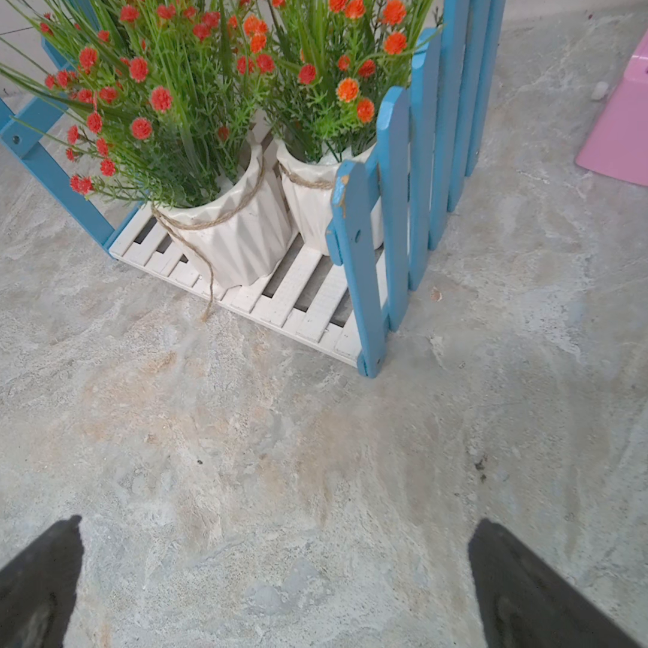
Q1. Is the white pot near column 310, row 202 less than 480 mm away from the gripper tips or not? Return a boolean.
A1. True

